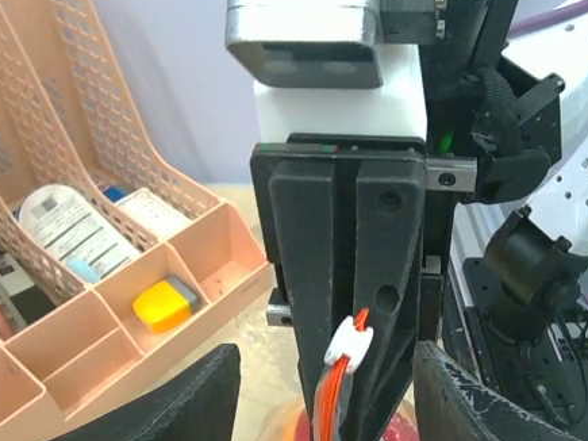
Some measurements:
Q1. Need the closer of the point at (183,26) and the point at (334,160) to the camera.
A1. The point at (334,160)

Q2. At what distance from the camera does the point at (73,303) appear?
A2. 0.46 m

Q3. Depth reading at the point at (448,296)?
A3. 0.59 m

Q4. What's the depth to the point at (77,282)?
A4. 0.49 m

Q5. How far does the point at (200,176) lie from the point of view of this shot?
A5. 0.78 m

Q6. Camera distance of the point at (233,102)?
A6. 0.70 m

